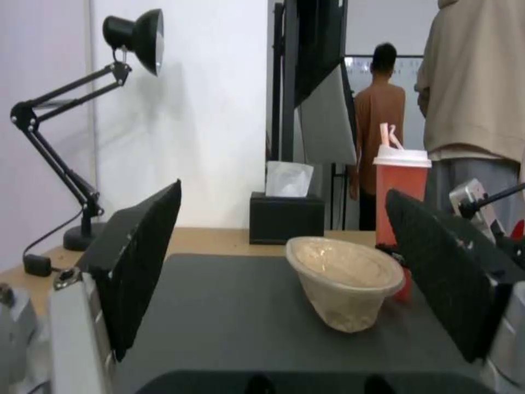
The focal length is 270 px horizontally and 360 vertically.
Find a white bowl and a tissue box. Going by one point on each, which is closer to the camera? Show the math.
White bowl: at (367, 274), depth ~ 41.3 cm
Tissue box: at (279, 219), depth ~ 68.8 cm
Comparison: 41.3 < 68.8
Closer: white bowl
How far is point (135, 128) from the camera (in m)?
0.826
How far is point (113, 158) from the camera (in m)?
0.831
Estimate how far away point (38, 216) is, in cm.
81.0
